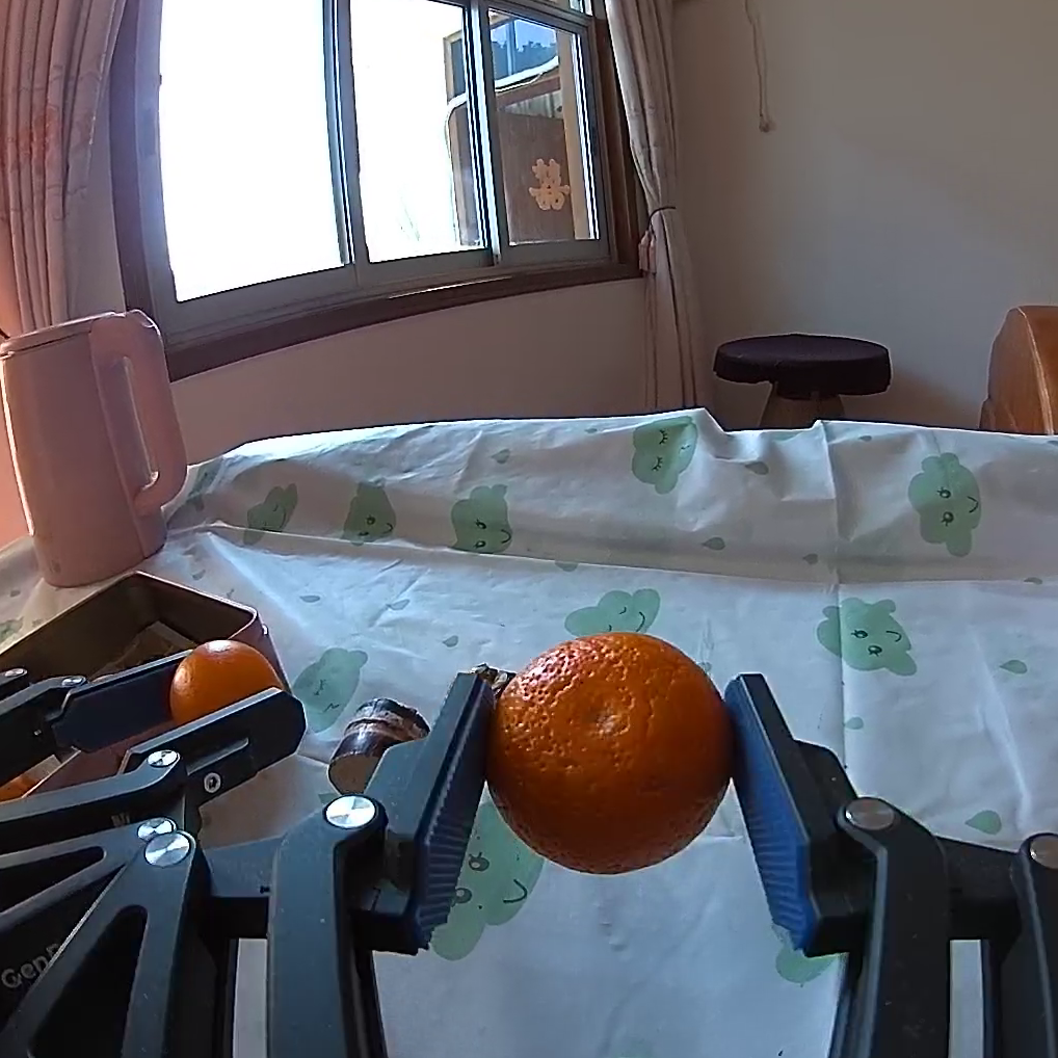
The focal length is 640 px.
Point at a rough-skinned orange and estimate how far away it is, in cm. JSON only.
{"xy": [610, 749], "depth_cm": 9.8}
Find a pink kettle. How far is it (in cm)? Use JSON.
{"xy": [97, 444], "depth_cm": 39.6}
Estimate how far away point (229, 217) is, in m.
1.138
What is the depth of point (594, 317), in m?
2.135
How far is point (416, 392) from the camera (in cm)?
158.7
